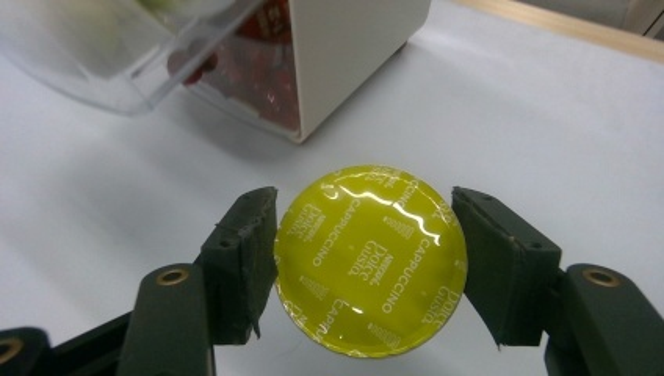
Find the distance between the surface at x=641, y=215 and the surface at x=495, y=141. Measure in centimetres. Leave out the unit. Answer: 9
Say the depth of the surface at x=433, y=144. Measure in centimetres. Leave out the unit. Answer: 22
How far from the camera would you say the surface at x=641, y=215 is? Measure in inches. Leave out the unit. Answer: 8
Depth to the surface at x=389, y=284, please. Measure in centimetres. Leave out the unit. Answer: 8
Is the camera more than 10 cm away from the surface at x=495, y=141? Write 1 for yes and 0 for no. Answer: 1
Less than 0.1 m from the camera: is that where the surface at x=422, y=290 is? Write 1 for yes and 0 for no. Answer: 1
